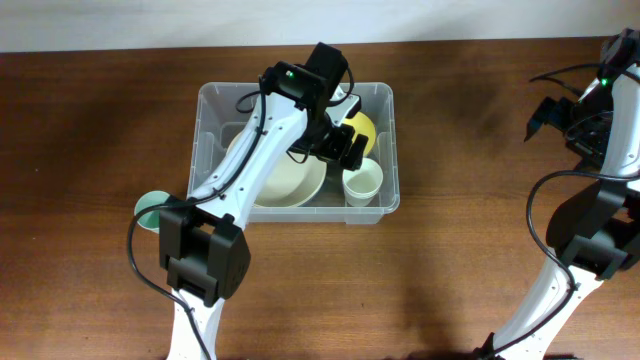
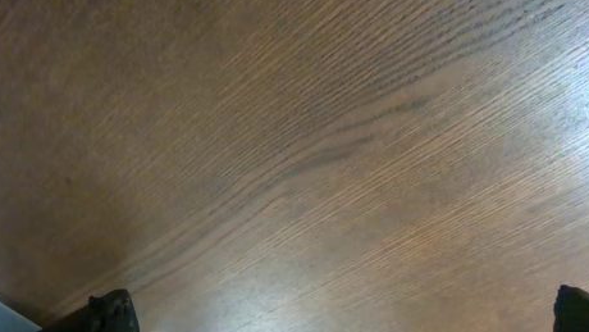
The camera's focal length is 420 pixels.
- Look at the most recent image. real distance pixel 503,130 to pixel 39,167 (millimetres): 283
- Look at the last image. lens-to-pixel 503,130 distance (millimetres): 217
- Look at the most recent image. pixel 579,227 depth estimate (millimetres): 243
